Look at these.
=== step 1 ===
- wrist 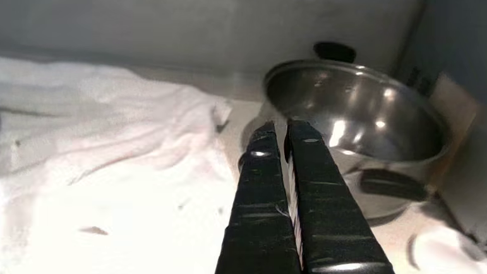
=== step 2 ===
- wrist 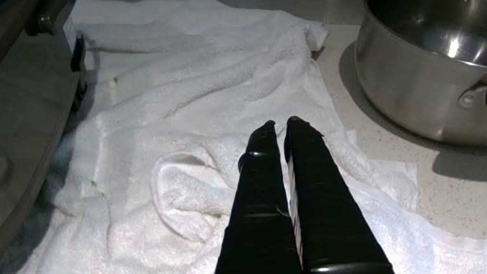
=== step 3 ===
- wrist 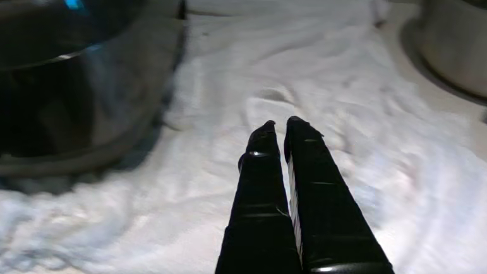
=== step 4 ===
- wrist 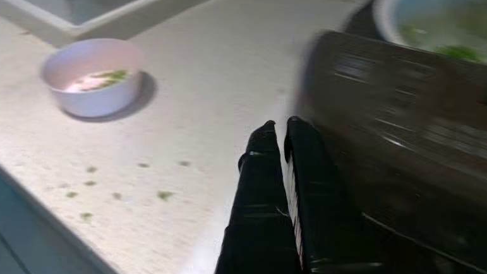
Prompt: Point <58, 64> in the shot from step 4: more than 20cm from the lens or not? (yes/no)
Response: Yes

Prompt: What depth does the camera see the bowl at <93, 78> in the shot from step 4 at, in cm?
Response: Approximately 53.9cm

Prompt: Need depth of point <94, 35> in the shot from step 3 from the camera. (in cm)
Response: Approximately 27.8cm

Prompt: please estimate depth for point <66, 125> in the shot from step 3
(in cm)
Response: Approximately 30.9cm

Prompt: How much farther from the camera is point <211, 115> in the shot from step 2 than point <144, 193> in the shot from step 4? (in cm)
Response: 6.1cm

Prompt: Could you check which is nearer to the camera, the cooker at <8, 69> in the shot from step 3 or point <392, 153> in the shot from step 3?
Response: The cooker at <8, 69> in the shot from step 3

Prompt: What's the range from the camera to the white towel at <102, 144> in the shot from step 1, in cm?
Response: Approximately 50.7cm

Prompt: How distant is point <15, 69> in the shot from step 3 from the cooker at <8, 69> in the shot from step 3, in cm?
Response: Approximately 0.4cm

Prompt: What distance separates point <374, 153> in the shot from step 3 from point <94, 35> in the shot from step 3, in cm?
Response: Approximately 26.3cm

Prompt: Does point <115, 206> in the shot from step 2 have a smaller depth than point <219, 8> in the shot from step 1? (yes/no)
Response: Yes

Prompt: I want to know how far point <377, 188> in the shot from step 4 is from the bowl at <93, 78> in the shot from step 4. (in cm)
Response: Approximately 45.5cm

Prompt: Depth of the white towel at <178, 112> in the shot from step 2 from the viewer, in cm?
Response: Approximately 45.8cm

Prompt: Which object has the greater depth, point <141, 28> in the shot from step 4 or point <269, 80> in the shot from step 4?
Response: Point <141, 28> in the shot from step 4

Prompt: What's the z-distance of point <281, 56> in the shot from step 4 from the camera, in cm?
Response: Approximately 58.3cm

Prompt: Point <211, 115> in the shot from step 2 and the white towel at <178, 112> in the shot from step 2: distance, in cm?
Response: Approximately 3.8cm

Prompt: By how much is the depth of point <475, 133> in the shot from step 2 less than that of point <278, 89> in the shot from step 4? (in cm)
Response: 11.5cm

